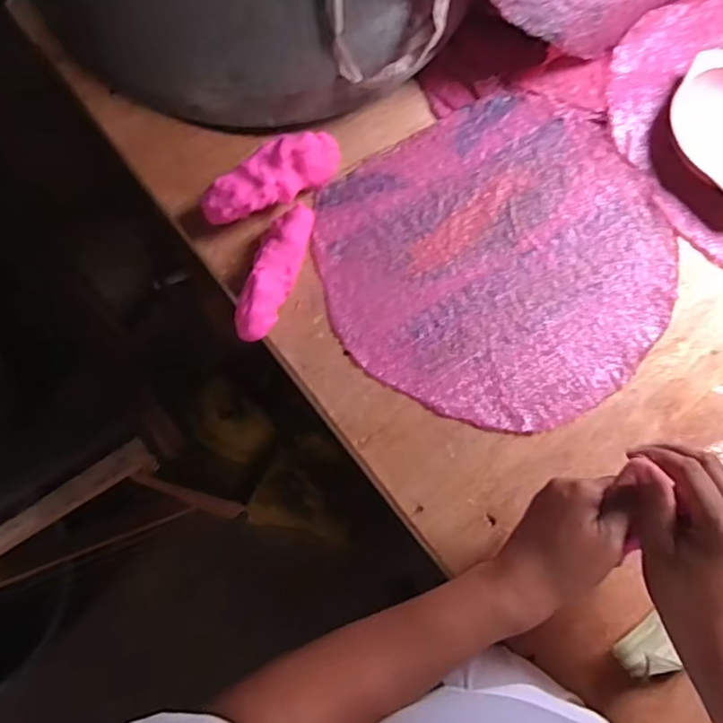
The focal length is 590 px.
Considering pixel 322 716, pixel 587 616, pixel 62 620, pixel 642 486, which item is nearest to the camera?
pixel 322 716

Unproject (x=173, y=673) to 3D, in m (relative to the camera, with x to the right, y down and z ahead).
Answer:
(-0.384, 0.637, 1.208)

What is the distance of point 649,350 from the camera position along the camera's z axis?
1.746 feet

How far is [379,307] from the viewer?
0.543 meters

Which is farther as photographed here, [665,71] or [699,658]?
[665,71]

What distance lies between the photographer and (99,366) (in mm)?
981

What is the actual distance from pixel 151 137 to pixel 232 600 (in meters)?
1.000

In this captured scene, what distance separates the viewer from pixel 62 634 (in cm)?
117.0

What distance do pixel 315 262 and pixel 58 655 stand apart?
3.499 feet

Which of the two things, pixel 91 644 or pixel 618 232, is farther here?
pixel 91 644

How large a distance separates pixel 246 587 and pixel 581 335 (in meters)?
1.006

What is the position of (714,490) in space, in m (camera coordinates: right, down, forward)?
(0.217, 0.079, 0.364)

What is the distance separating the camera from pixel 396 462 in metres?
0.495

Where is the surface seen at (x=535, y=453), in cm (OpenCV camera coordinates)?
(14.7, 7.8, 50.0)

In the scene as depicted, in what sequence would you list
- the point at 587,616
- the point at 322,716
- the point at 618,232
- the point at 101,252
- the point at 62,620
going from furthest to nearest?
the point at 101,252 > the point at 62,620 > the point at 618,232 > the point at 587,616 > the point at 322,716

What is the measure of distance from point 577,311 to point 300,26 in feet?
1.226

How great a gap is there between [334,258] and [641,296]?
0.288 meters

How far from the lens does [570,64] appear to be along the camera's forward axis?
62.6 cm

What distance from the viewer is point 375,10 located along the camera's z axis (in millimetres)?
567

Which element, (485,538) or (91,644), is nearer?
(485,538)

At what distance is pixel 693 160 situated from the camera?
1.858 ft

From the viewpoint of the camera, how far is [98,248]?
1360 mm

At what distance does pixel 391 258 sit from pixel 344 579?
3.057 feet
